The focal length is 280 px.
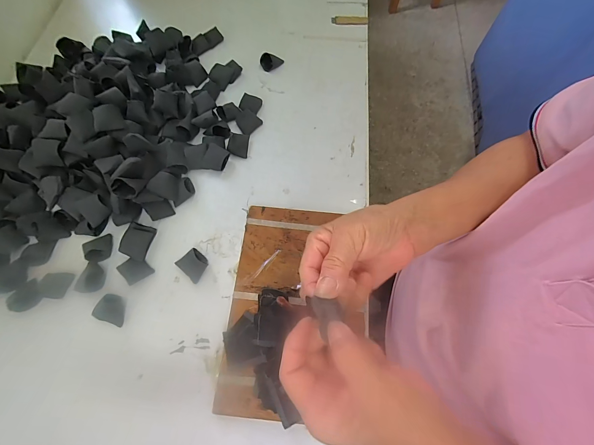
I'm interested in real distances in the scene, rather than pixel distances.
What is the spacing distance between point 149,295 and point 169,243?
0.253 feet

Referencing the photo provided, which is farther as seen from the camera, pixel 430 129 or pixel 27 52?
pixel 430 129

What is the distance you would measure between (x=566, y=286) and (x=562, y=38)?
120.6 cm

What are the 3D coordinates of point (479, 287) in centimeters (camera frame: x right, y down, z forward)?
(17.0, 6.1, 26.1)

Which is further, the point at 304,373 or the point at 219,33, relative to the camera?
the point at 219,33

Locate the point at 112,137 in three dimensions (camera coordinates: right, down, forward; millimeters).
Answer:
(-281, -130, 428)

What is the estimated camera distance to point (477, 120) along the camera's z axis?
136.0cm

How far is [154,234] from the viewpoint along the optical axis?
16.35 inches

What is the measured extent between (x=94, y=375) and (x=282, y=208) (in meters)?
0.33

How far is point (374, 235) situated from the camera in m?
0.22

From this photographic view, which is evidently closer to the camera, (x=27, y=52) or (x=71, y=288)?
(x=71, y=288)

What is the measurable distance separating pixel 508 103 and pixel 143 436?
4.880 ft

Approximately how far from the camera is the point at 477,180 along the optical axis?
0.27 meters

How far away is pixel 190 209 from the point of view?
0.44 m

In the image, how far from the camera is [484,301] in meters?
0.25

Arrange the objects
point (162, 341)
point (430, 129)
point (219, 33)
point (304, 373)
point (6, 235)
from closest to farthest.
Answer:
1. point (304, 373)
2. point (162, 341)
3. point (6, 235)
4. point (219, 33)
5. point (430, 129)

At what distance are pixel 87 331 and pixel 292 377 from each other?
33.9 centimetres

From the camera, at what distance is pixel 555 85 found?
1006 millimetres

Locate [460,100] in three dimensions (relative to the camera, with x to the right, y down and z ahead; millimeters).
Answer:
(858, -643, 1480)

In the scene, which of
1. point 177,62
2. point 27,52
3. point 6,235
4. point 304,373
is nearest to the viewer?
point 304,373

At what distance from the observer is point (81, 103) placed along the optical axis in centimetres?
42.2

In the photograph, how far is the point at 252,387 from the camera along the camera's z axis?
0.34 metres
